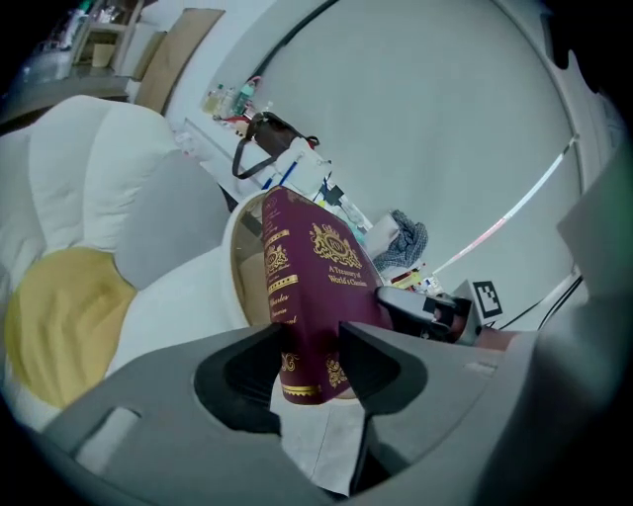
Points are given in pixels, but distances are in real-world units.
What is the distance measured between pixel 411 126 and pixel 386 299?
0.770 m

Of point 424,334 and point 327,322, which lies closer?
point 327,322

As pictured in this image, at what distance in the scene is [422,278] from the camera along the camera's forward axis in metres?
1.018

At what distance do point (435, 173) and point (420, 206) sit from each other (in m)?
0.200

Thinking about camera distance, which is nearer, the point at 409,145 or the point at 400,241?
the point at 409,145

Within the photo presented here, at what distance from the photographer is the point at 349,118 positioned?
0.493 m

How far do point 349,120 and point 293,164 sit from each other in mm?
312

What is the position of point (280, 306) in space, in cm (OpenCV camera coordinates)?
(-2.6, 4.0, 10.1)

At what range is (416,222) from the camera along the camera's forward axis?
0.815 m

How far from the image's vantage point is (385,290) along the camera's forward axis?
174mm

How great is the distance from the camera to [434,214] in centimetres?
77.3

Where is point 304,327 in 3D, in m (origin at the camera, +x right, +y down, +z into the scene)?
(-0.008, 0.051, 0.094)

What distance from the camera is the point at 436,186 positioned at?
2.132ft

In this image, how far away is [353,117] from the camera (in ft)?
1.605

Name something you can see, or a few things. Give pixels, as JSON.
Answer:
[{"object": "book", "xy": [311, 288]}]

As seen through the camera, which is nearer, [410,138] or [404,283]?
[410,138]

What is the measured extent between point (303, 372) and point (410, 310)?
0.468 ft

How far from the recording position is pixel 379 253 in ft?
2.541
